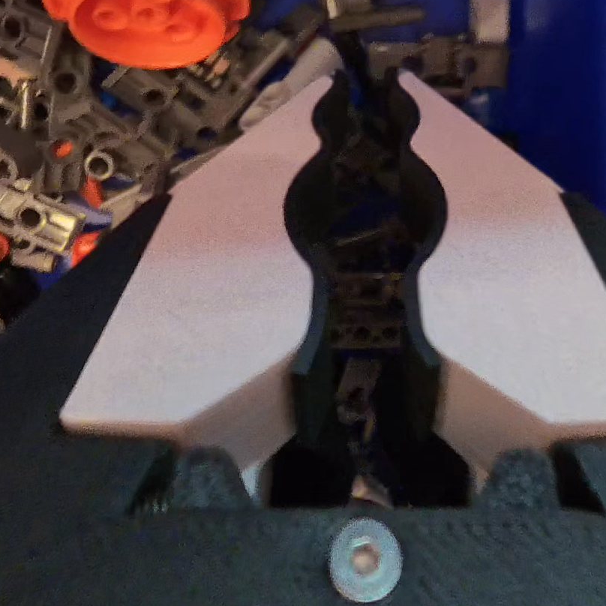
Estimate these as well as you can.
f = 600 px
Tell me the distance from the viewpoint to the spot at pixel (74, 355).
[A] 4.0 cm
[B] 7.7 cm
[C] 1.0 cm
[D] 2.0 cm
[B]
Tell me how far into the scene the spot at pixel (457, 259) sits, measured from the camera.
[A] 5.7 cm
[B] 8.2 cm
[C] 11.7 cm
[B]
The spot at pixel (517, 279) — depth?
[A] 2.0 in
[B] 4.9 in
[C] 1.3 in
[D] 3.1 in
[D]
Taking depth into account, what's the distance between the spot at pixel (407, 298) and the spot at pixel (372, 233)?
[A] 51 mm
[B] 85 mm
[B]
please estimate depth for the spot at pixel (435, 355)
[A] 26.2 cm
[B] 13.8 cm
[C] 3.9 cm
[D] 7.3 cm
[D]
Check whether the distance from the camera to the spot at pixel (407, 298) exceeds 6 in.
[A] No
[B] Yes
[A]
